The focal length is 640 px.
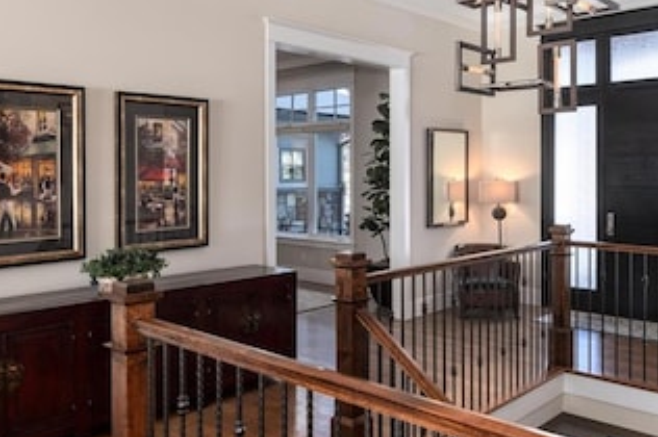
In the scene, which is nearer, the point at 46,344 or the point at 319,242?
the point at 46,344

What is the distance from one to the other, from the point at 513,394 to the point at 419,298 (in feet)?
7.83

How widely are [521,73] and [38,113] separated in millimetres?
5292

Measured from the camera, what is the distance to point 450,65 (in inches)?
277

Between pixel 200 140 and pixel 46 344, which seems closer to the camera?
pixel 46 344

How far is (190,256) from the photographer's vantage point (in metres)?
4.69

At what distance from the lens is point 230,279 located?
14.1 ft

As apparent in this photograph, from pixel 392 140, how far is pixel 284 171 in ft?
10.4

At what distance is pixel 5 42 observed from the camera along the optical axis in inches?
147

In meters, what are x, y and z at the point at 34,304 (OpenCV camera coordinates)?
(-1.58, 0.45, 3.58)

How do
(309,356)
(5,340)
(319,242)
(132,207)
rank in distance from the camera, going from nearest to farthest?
(5,340) → (132,207) → (309,356) → (319,242)

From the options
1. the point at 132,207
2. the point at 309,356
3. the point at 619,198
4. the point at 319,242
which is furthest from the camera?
the point at 319,242

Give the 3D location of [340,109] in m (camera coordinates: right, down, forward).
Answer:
(0.17, -1.49, 8.57)

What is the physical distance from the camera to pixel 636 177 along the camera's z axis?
6202 mm

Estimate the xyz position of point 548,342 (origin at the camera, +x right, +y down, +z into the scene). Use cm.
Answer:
(175, 97, 510)

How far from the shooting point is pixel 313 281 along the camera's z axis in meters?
8.92

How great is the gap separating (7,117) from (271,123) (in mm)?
1978

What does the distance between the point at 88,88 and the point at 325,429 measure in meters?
2.58

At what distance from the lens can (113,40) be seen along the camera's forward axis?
13.7 feet

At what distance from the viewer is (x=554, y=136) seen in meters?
6.82

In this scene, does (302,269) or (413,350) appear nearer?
(413,350)

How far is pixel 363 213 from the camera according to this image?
821 centimetres

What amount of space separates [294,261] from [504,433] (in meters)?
7.95
